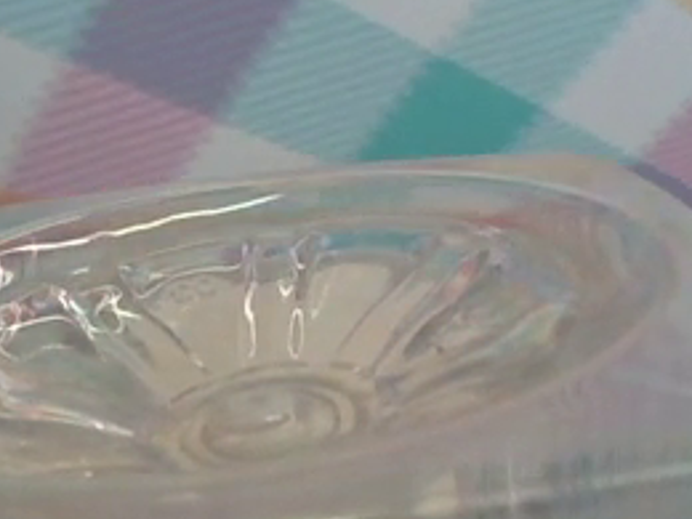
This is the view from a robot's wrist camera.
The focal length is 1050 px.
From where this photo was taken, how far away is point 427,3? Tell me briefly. The estimated depth of point 427,3 from the camera is 56.0 cm.
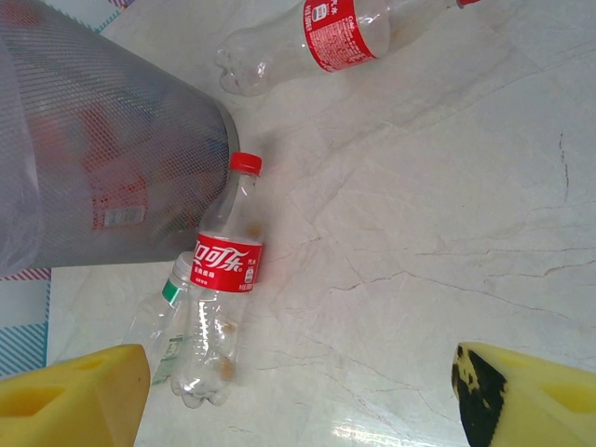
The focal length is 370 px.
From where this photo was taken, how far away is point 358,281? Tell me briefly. The estimated depth of point 358,281 from the camera is 30.3 cm.
